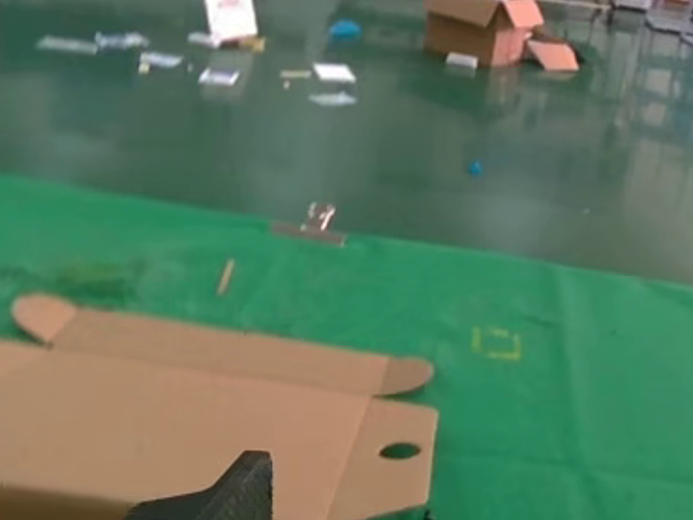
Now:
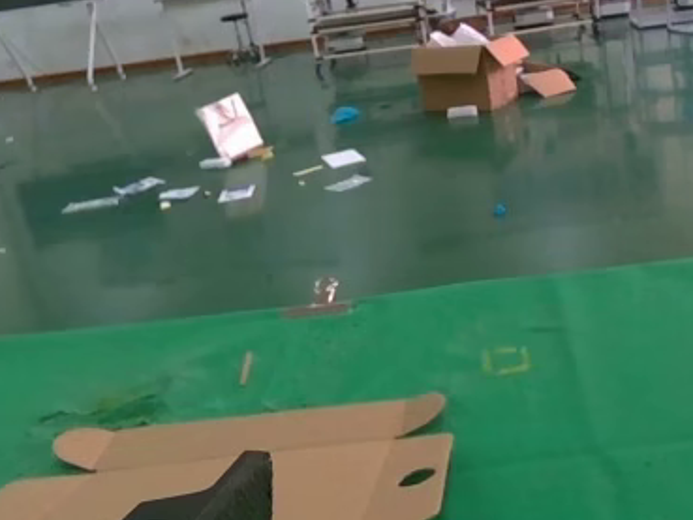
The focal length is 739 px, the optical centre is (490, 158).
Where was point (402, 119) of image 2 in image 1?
[399, 50]
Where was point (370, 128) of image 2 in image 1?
[365, 50]
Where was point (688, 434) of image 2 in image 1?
[674, 474]
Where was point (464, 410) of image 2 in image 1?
[448, 385]
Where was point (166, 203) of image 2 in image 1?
[145, 66]
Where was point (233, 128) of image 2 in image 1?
[231, 10]
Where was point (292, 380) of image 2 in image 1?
[272, 303]
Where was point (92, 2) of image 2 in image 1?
out of view
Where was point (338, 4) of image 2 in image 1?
out of view
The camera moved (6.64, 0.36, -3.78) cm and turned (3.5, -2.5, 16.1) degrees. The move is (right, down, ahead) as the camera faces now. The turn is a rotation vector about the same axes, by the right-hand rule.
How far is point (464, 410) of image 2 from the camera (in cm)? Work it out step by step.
Same point in image 1: (448, 385)
Lens distortion: small
With the camera's turn undone = (448, 385) rotated by (-3.5, 2.5, -16.1) degrees = (552, 433)
Shift in x = 552 − 464 = 88 px
Pixels from centre = 552 − 490 = 62 px
Depth = (focal length × move right − pixels from centre × move ahead) / shift = (739 × 6.64 − 62 × (-3.78)) / 88 = (4906.96 − (-234.36)) / 88 = 5141.32 / 88 = 58.4 cm
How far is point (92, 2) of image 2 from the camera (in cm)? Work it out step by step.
Same point in image 1: out of view, so can't triangulate
Estimated depth ≈ 594.2 cm
